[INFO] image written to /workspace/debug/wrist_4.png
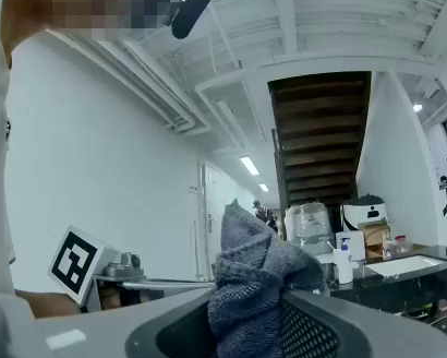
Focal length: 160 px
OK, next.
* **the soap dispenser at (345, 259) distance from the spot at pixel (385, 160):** 1.83 m.
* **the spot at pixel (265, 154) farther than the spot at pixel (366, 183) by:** 1.49 m.
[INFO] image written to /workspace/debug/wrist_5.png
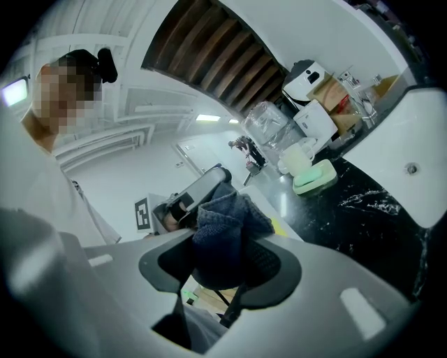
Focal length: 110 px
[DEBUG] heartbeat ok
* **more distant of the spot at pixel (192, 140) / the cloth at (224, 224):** The spot at pixel (192, 140).
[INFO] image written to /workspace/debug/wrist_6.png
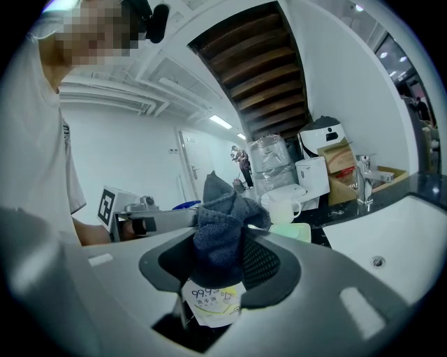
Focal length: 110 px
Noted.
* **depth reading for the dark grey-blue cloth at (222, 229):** 0.08 m.
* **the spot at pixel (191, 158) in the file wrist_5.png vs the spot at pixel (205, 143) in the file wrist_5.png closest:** The spot at pixel (191, 158) in the file wrist_5.png.
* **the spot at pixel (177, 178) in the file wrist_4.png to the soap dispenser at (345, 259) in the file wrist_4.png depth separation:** 1.71 m.
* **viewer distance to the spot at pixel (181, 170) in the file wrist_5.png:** 2.05 m.
